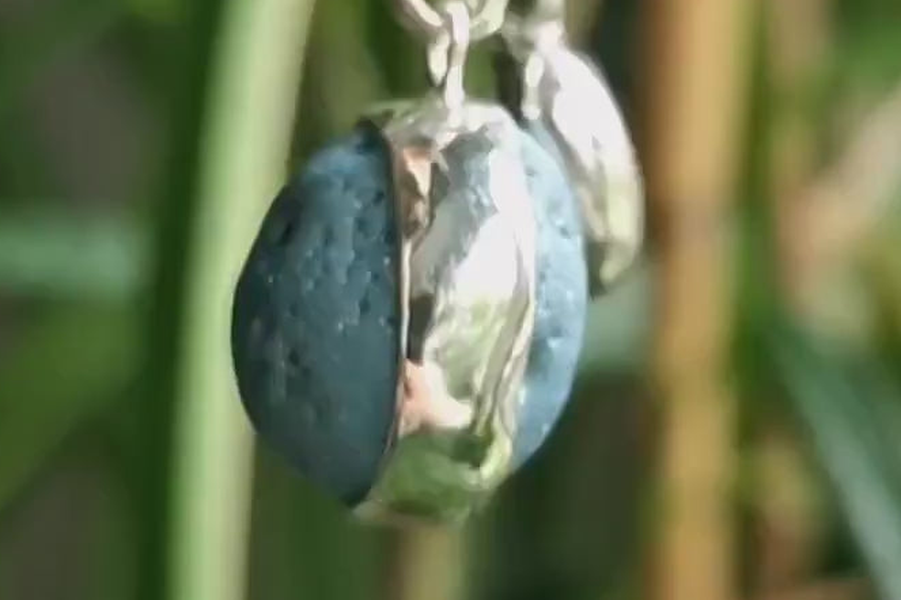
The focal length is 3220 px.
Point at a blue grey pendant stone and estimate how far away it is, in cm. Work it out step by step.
Pixel: (355, 314)
Edge pixels: (237, 367), (580, 238)
Apparent size = sqrt((580 - 237)**2 + (367 - 238)**2) = 366 px
True size ~ 1.3 cm
Distance from the camera = focal length * true size / apparent size = 3220 * 1.3 / 366 = 11.4 cm
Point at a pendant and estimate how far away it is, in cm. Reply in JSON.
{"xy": [447, 226], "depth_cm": 11.1}
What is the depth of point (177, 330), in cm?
13.2
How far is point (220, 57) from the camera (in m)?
0.131
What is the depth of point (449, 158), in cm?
11.3
